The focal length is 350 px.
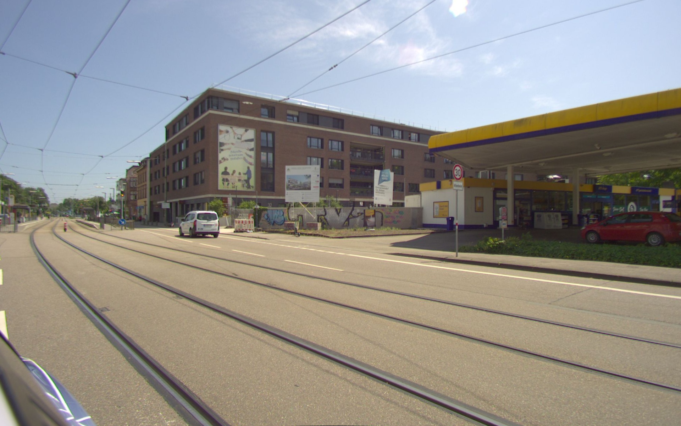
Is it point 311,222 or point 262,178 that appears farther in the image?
point 262,178

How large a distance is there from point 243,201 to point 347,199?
56.6ft

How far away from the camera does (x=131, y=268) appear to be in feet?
30.4

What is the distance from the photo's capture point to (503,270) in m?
9.99

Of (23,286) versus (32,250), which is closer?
(23,286)

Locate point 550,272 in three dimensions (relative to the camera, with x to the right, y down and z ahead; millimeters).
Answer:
(5892, 1623, 9699)

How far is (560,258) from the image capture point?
39.1ft

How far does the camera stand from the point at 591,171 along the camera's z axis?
98.6 feet

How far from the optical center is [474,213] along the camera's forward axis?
972 inches

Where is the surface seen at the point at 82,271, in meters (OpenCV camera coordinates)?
(-6.45, 1.47, 9.03)

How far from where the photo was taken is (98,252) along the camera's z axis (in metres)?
13.7

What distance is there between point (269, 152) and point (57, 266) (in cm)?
4352

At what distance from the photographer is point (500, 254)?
13568mm

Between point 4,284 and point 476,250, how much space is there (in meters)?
14.7

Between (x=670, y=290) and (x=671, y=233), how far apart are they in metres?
9.74

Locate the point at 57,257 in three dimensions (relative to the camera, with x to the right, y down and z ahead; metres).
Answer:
(-9.42, 1.50, 11.99)

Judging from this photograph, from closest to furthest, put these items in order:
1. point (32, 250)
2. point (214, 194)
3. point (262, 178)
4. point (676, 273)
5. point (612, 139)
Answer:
point (676, 273) < point (32, 250) < point (612, 139) < point (214, 194) < point (262, 178)

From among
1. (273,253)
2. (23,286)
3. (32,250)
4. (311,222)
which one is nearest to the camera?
(23,286)

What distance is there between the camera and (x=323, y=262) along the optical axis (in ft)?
36.8

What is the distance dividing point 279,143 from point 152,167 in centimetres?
3825

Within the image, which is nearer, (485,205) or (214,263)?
(214,263)

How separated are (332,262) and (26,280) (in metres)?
7.41

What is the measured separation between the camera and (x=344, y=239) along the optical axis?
852 inches
